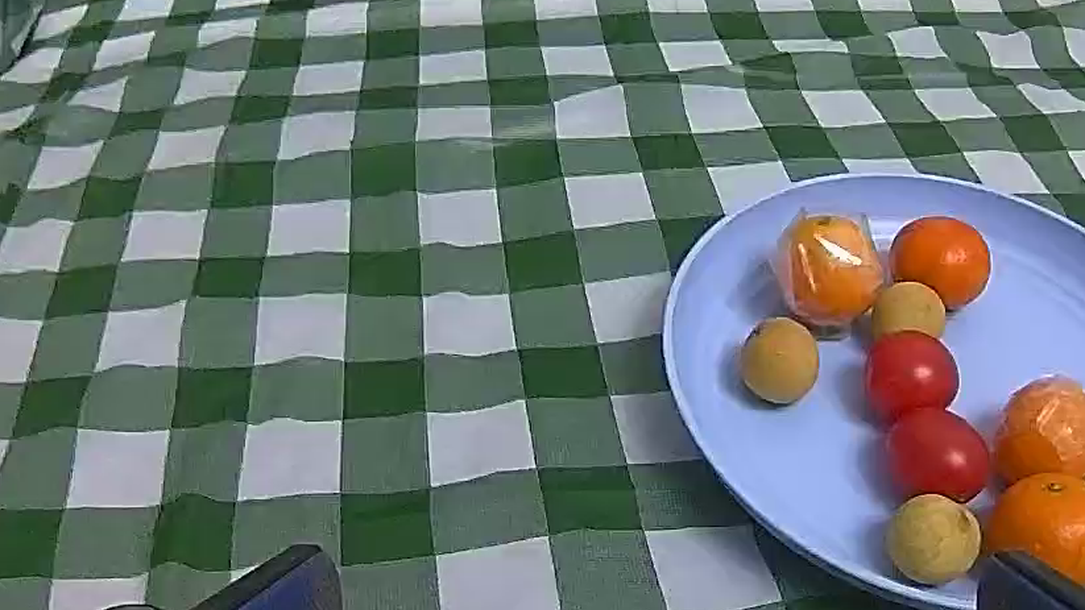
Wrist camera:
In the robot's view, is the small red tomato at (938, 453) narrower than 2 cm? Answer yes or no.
No.
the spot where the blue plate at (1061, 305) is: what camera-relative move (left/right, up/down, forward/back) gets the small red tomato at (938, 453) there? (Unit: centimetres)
Right 8 cm, up 5 cm, forward 8 cm.
